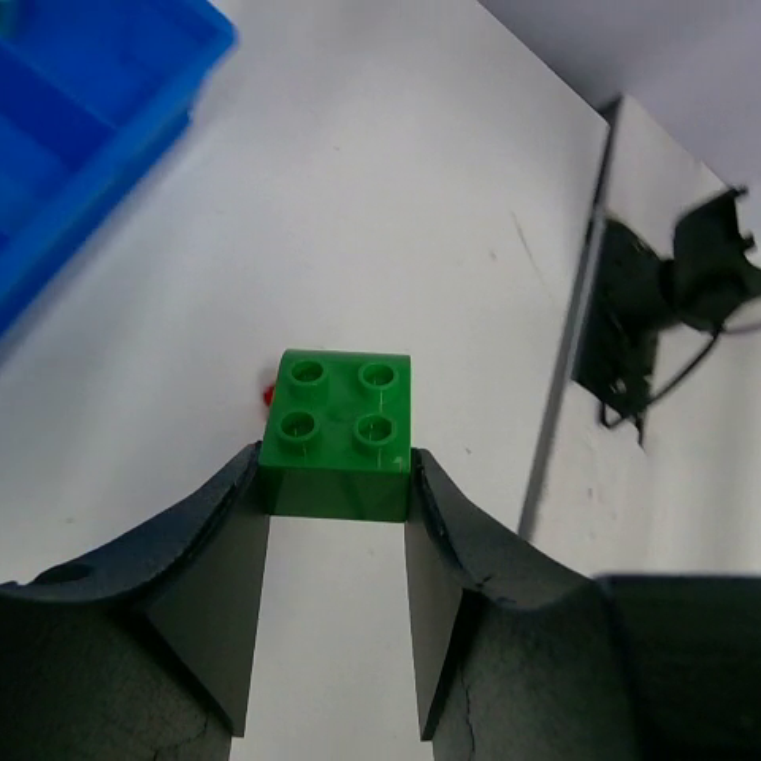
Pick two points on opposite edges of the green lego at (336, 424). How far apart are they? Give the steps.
Physical size ≈ 4.0 cm
Endpoints: (331, 516), (340, 352)
Size in pixels = √((340 − 331)² + (516 − 352)²) = 164 px
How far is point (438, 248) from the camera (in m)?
0.50
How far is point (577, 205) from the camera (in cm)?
60.8
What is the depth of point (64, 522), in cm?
31.2
